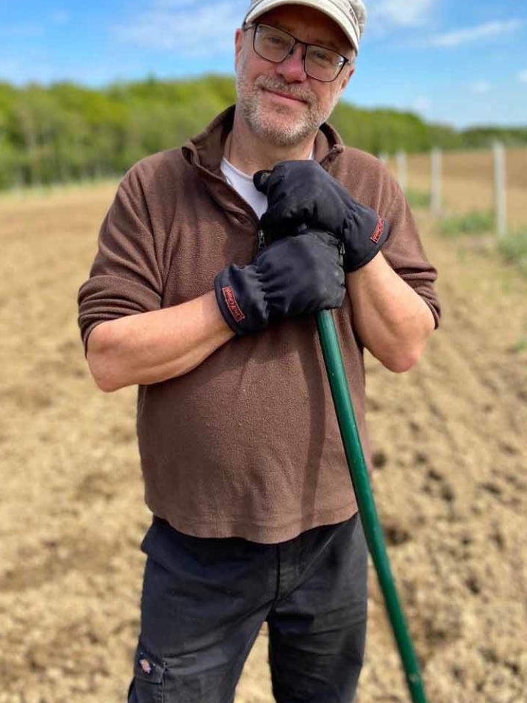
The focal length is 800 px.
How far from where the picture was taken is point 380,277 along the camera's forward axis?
1.84 meters

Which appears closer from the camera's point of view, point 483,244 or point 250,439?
point 250,439

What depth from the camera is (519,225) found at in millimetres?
14314

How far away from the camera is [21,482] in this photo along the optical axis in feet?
16.0

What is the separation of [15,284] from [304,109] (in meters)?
10.0

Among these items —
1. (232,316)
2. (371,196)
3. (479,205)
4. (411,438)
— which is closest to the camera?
(232,316)

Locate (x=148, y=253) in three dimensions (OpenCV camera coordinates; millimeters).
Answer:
(-257, -220, 1797)

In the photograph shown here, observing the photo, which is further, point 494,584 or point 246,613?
point 494,584

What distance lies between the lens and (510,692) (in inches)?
120

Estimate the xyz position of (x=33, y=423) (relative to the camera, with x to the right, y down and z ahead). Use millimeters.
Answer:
(-1660, 518, 5815)

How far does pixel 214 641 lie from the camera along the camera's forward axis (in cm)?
188

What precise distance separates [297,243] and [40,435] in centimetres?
422

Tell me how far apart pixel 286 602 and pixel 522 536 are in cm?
233

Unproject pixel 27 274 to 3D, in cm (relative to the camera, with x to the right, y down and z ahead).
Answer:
(-353, -115, 1201)

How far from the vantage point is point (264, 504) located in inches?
70.6

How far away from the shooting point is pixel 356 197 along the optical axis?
1983 millimetres

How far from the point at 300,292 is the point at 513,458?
3464 mm

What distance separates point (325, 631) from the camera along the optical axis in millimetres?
2033

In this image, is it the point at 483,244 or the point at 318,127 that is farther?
the point at 483,244

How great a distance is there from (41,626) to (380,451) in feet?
7.56

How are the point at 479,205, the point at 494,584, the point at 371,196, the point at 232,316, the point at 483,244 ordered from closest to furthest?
the point at 232,316 < the point at 371,196 < the point at 494,584 < the point at 483,244 < the point at 479,205

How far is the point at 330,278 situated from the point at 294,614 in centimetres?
86

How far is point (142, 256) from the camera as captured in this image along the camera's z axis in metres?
1.79
